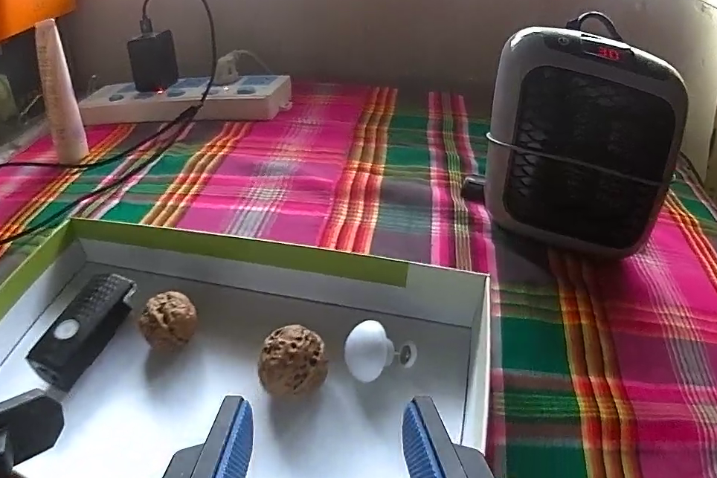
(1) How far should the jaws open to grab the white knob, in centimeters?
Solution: About 2.2 centimeters.
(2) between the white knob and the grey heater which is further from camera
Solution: The grey heater.
